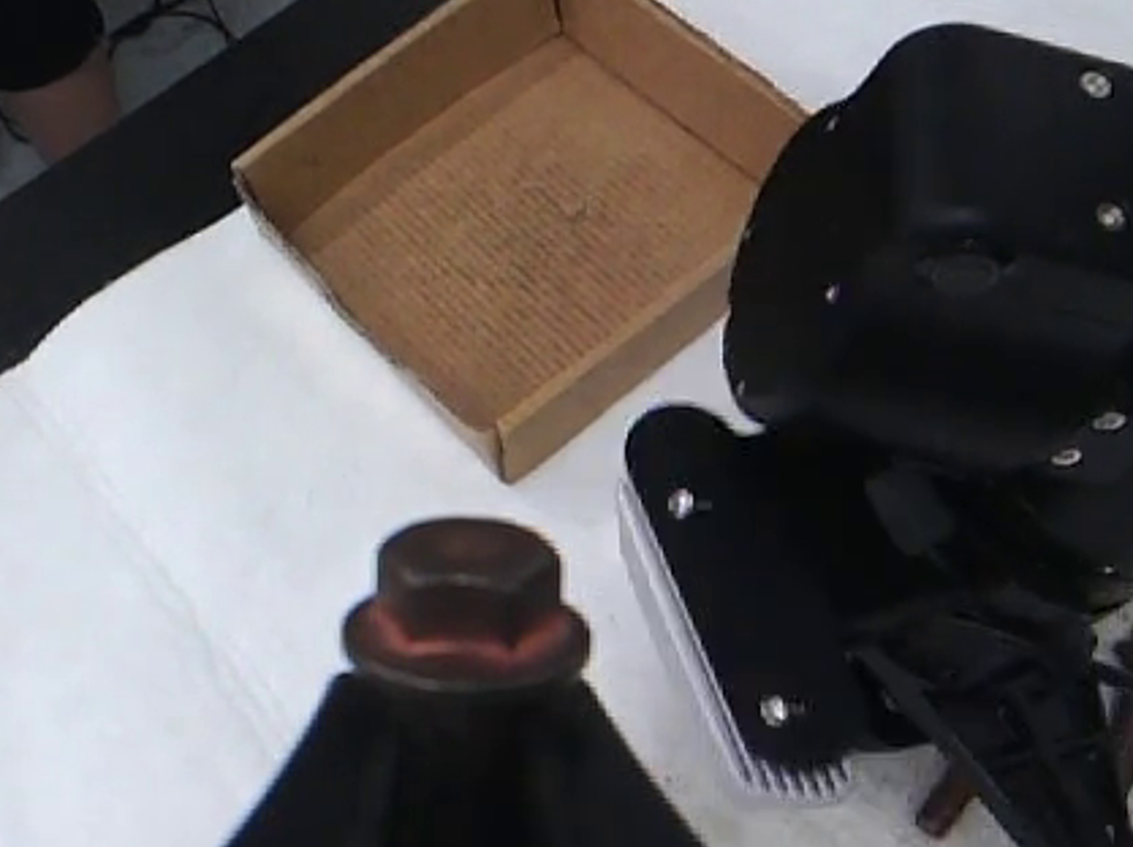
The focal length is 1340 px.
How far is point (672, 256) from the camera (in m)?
0.482
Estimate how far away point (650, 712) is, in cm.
40.3
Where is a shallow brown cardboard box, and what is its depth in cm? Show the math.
Location: (517, 196)
Endpoints: (365, 331), (713, 45)
Span in the image = √((713 - 365)² + (331 - 45)²) = 450 px
True span ≈ 16.1 cm
Depth = focal length × true span / span in the image = 1340 × 16.1 / 450 = 47.9 cm
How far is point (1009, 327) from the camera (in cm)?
20.7
